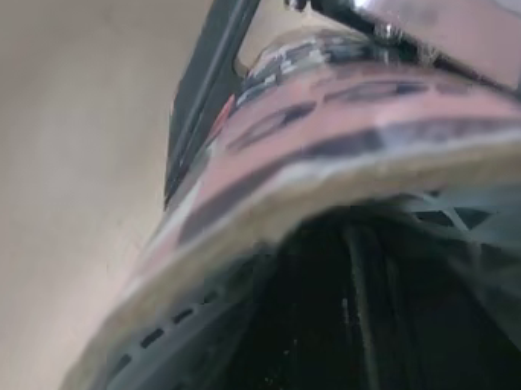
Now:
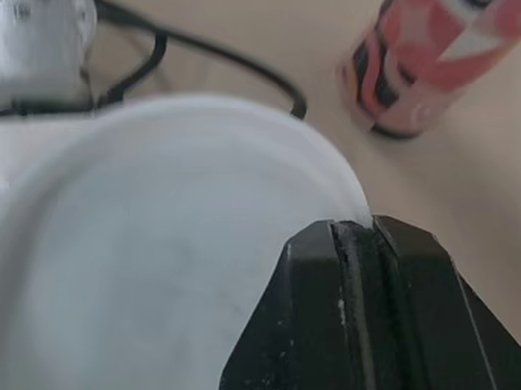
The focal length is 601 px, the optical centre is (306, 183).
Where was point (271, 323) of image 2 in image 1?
on the gripper
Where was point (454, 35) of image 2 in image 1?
out of view
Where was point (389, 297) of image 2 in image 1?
on the gripper
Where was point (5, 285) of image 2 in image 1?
moved
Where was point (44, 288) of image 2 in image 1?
moved
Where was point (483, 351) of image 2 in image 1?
on the gripper
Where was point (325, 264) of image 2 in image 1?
on the gripper
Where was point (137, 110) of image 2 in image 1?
moved
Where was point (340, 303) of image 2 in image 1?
on the gripper
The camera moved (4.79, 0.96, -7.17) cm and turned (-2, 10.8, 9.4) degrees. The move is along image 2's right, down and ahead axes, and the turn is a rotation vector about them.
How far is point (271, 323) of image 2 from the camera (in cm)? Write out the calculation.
Match in image 1: it moves with the camera, so can't triangulate
Depth by eye ≈ 7.0 cm
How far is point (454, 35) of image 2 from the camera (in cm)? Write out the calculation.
Match in image 1: out of view, so can't triangulate
Depth by eye ≈ 29.3 cm
